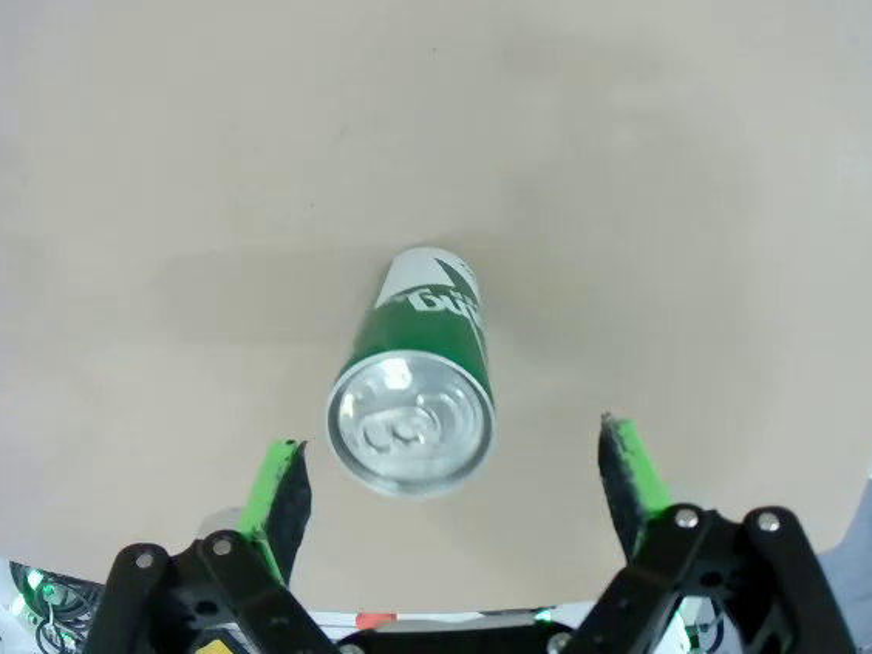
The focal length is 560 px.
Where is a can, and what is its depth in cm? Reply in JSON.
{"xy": [415, 378], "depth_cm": 16.0}
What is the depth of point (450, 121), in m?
0.263
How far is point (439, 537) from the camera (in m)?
0.343
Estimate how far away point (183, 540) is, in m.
0.345
